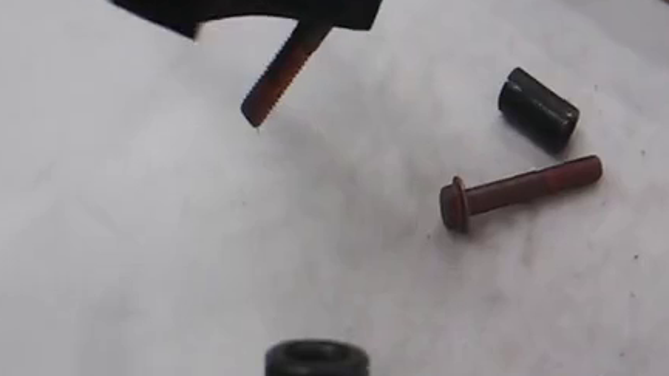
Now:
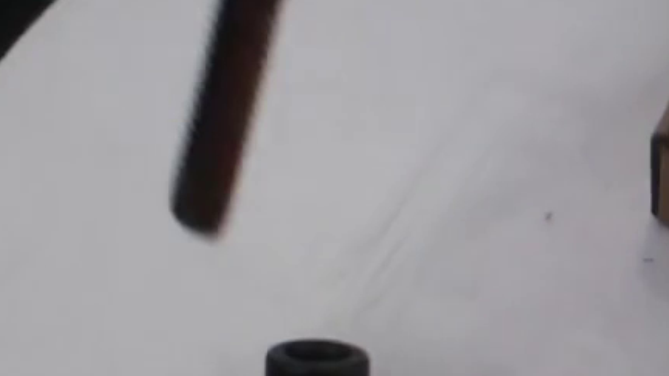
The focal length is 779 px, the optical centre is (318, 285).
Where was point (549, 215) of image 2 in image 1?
out of view
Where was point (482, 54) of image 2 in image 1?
out of view
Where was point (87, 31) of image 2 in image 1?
out of view
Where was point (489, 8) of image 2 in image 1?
out of view
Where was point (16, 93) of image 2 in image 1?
out of view
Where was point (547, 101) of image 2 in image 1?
out of view
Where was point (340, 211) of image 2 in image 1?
out of view
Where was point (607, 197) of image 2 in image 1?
out of view
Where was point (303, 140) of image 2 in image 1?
out of view
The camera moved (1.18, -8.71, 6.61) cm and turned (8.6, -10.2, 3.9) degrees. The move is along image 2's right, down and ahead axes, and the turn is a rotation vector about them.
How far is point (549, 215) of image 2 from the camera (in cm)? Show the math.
In image 1: out of view, so can't triangulate
Estimated depth ~ 30.8 cm
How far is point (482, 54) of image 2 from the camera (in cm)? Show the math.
In image 1: out of view, so can't triangulate
Estimated depth ~ 37.1 cm
